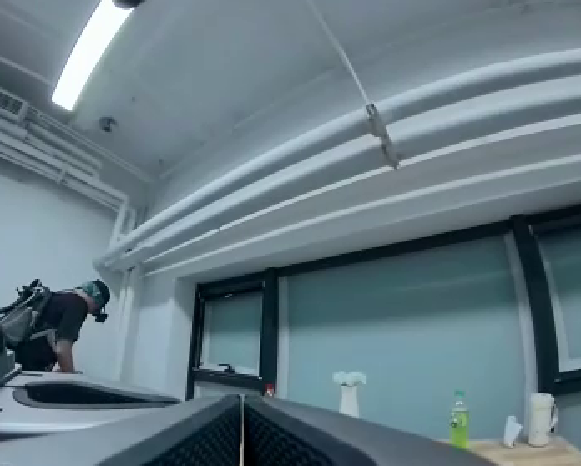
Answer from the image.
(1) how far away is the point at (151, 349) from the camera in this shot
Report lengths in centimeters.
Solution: 198.5 cm
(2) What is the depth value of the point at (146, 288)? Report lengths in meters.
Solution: 2.437 m
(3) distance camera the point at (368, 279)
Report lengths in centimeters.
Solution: 167.9 cm
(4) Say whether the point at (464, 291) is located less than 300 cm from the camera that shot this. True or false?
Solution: true
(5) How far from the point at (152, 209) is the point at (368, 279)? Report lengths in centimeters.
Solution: 248.4 cm
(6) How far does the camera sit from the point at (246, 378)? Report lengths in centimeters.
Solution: 170.3 cm
